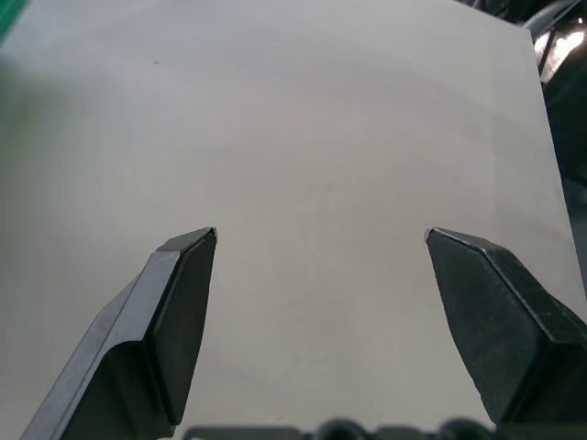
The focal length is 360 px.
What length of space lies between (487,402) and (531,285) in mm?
26

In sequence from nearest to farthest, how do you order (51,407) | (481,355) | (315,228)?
(51,407) → (481,355) → (315,228)

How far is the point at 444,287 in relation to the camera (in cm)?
9.4

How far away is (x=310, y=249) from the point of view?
0.174 metres

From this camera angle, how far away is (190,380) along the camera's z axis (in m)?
0.076

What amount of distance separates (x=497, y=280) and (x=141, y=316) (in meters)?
0.068

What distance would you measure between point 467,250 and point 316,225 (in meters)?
0.111

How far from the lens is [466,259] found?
0.273 ft

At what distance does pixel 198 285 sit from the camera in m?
0.085

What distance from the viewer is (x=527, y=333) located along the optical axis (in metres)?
0.063

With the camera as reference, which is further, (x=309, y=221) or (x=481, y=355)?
(x=309, y=221)

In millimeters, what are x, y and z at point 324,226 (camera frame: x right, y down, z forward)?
(16, 3, 190)

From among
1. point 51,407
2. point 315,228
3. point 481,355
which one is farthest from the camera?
point 315,228

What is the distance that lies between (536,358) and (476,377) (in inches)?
0.71

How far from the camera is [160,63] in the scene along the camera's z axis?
25.2 centimetres

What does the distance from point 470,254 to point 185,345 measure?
0.065 m

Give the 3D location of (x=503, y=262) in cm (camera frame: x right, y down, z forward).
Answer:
(4.3, 0.9, 7.4)

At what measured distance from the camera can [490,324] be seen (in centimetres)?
7.4

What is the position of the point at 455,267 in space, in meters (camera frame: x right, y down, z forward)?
(0.040, 0.011, 0.089)

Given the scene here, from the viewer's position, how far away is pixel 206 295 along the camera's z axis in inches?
3.71

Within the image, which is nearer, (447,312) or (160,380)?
(160,380)
